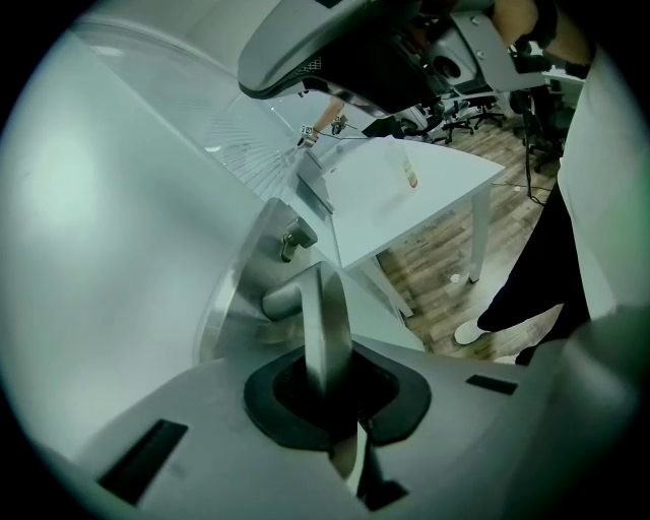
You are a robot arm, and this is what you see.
Which is the more distant of the surface at [409, 295] and the surface at [329, 256]?
a) the surface at [409, 295] b) the surface at [329, 256]
a
Estimate the camera's range to the surface at [376, 195].
a) 128.2 cm b) 59.3 cm
b
Tell me how far into the scene the surface at [251, 137] sits, measured from the camera.
a) 30.8 cm b) 50.6 cm
b
Range to the surface at [298, 200]?
a) 56.7 cm b) 17.6 cm c) 38.4 cm d) 26.0 cm
a
The surface at [425, 216] or the surface at [413, 294]: which one is nearer the camera?
a) the surface at [413, 294] b) the surface at [425, 216]
b
Distance, the surface at [251, 137] to the surface at [376, 195]?
a) 58.6 cm b) 125.9 cm
a
